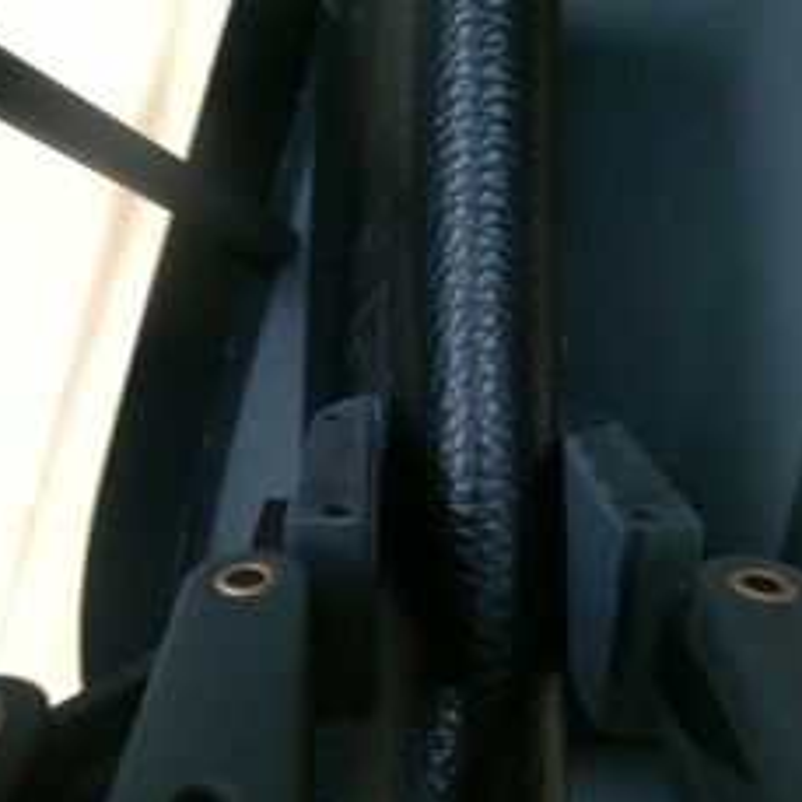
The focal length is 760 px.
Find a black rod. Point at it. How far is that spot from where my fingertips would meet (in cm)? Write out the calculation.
Where the fingertips would meet: at (455, 464), depth ≈ 11.2 cm
Black rod: at (92, 148), depth ≈ 15.7 cm
Forward = object depth − fingertip depth = 15.7 − 11.2 = 4.5 cm
Right of the fingertips ≈ -7.1 cm
Down from the fingertips ≈ -6.3 cm
Distance = √(forward² + right² + down²) = √(4.5² + (-7.1)² + (-6.3)²) = 10.5 cm
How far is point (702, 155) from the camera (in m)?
0.148
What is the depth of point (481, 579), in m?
0.090
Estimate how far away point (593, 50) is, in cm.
16.6
